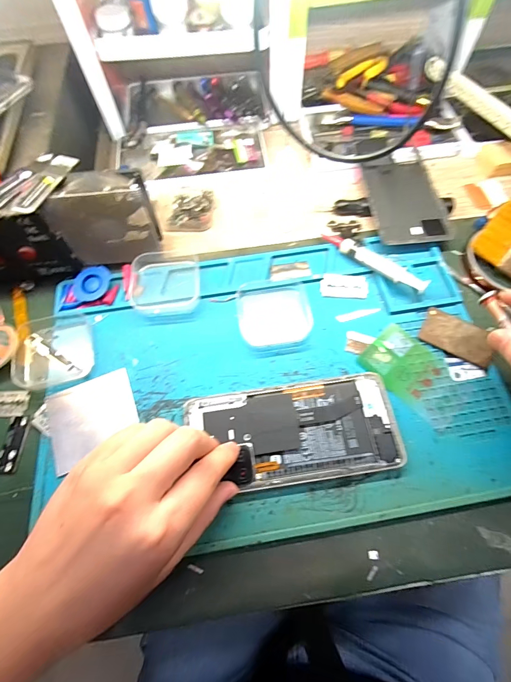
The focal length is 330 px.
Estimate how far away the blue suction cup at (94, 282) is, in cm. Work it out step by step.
Edge pixels: (72, 283), (110, 283)
Real size ≈ 3.6 cm
Size in the image = 110 - 72 = 38 px
Depth = focal length * real size / size in the image = 330 * 3.6 / 38 = 31.3 cm
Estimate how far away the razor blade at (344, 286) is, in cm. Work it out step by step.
Edge pixels: (319, 285), (368, 288)
Real size ≈ 4.7 cm
Size in the image = sqrt((368 - 319)^2 + (288 - 285)^2) = 49 px
Depth = focal length * real size / size in the image = 330 * 4.7 / 49 = 31.7 cm
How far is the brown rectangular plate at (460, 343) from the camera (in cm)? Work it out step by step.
Edge pixels: (423, 322), (493, 354)
Real size ≈ 6.8 cm
Size in the image = sqrt((493 - 423)^2 + (354 - 322)^2) = 77 px
Depth = focal length * real size / size in the image = 330 * 6.8 / 77 = 29.1 cm
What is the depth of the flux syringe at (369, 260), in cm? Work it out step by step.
Edge pixels: (325, 234), (425, 289)
Real size ≈ 11.1 cm
Size in the image = sqrt((425 - 325)^2 + (289 - 234)^2) = 114 px
Depth = focal length * real size / size in the image = 330 * 11.1 / 114 = 32.1 cm
